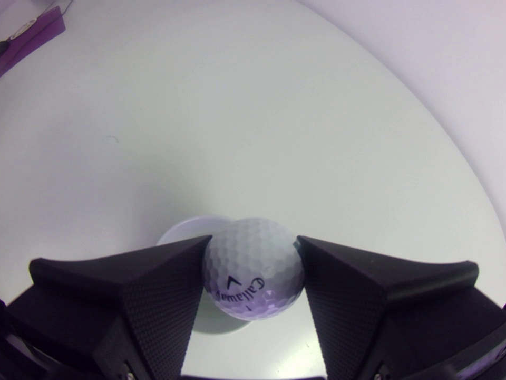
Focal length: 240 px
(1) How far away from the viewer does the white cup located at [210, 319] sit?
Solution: 0.133 m
